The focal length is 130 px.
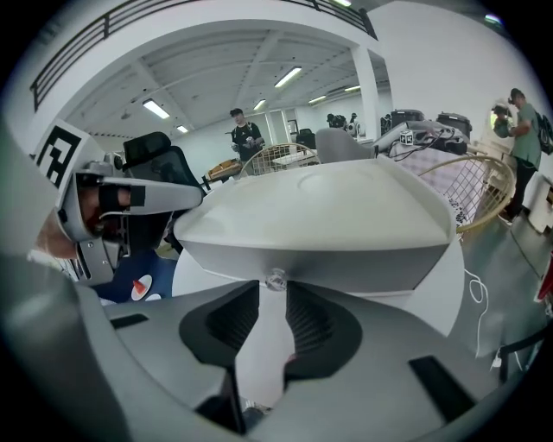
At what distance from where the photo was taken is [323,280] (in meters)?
0.10

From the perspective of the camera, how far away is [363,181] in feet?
0.36

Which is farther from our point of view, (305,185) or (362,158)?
(362,158)

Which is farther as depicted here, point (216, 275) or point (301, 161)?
point (301, 161)

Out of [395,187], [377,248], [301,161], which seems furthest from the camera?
[301,161]

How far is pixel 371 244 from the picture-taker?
6.2 cm

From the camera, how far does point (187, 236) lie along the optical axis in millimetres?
121

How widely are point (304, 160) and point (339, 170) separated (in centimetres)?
168.6

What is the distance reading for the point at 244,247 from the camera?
0.10 m

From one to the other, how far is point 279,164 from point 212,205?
1.66 m

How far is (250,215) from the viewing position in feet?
0.38

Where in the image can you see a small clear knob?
(275, 278)

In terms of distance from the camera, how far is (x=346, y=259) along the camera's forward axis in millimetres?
79

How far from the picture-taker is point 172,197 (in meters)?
0.11

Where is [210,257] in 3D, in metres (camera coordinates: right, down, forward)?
(-0.067, 0.041, 0.124)

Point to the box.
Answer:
(319, 215)

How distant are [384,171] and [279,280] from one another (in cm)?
15.5

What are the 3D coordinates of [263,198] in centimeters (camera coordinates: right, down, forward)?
(-1.1, -2.0, 13.1)

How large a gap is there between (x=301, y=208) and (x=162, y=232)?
0.554 feet
